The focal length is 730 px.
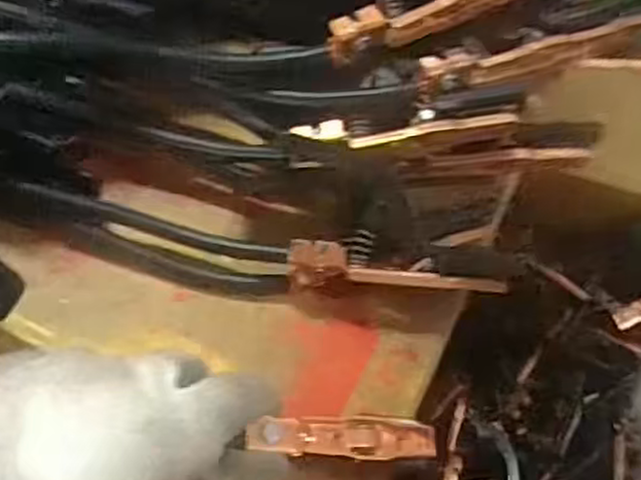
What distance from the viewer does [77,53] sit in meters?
0.331

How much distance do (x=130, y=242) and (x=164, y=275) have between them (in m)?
0.023

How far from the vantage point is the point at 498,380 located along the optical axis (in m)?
0.563

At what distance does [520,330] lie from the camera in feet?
1.859

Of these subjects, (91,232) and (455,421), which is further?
(455,421)

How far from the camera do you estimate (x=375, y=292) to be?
34.1cm

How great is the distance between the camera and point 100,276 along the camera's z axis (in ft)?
1.092

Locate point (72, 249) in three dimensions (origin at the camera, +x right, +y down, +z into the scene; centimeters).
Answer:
(-11.6, 0.4, 33.2)

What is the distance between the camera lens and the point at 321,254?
31.9 cm

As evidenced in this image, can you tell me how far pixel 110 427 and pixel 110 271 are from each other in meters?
0.142

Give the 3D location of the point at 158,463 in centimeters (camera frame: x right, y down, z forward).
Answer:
(-4.8, 6.6, 20.6)

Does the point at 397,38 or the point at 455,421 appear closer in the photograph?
the point at 397,38

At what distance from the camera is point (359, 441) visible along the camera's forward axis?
0.962 ft

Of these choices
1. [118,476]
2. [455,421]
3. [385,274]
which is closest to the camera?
[118,476]

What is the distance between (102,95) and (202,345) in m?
0.127

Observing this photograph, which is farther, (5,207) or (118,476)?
(5,207)

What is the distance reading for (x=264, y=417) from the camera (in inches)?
10.51

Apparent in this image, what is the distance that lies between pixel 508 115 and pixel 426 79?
0.038 m

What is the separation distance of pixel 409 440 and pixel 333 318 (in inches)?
2.56

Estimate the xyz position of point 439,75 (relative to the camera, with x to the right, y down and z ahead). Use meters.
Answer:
(0.049, -0.068, 0.325)

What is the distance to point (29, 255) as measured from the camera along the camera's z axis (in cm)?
32.5

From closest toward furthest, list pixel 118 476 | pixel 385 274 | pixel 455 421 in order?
1. pixel 118 476
2. pixel 385 274
3. pixel 455 421

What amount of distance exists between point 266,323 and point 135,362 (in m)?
0.109
